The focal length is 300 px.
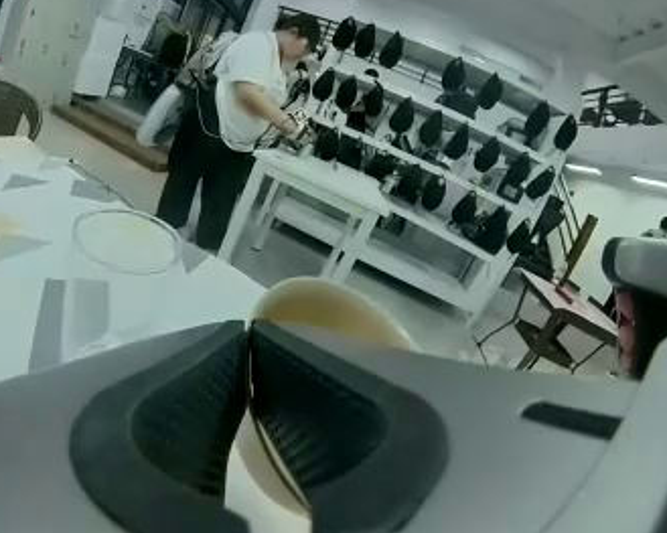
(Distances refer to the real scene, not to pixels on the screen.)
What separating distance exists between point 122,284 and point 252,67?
145.7 cm

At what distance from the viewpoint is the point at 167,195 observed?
1557 mm

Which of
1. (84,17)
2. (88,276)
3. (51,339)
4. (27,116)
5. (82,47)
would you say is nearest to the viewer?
(88,276)

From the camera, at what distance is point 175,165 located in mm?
1464

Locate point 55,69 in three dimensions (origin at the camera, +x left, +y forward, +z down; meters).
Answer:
(2.857, 1.867, -1.933)

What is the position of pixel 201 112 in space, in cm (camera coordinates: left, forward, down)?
(64.5, 130.0, -76.4)

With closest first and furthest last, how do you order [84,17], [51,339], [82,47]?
[51,339] → [84,17] → [82,47]

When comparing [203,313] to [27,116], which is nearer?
[203,313]

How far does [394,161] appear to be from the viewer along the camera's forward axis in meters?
2.287

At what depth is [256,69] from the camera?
3.970ft

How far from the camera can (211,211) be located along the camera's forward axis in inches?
63.32

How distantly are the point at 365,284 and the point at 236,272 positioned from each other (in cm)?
217.5

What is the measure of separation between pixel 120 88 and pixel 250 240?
10.490 feet

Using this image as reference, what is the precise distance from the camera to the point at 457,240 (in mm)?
2428

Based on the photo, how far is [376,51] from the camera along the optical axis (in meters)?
2.074

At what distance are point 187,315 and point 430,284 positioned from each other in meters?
2.561

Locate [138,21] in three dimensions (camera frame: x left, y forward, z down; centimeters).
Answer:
(264.3, 279.1, -342.2)

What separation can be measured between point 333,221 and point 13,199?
2655mm

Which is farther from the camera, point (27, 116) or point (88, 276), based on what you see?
point (27, 116)

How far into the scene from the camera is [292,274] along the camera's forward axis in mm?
2128

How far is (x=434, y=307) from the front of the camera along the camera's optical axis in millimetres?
2760

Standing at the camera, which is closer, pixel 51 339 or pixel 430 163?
pixel 51 339

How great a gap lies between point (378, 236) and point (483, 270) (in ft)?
3.317
